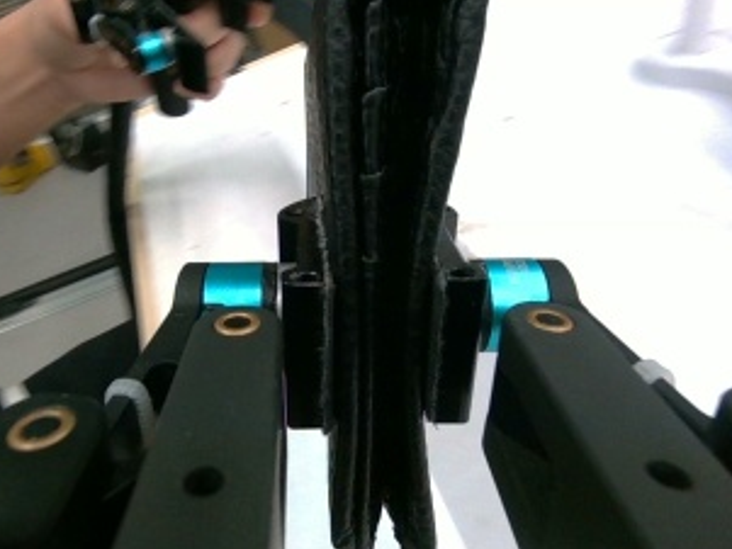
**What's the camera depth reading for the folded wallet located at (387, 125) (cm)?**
~8.3 cm

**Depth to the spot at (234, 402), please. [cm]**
~6.2 cm

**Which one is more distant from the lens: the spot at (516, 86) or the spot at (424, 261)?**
the spot at (516, 86)

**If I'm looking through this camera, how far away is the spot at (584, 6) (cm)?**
~48.0 cm

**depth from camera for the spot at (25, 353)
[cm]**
~140.2 cm

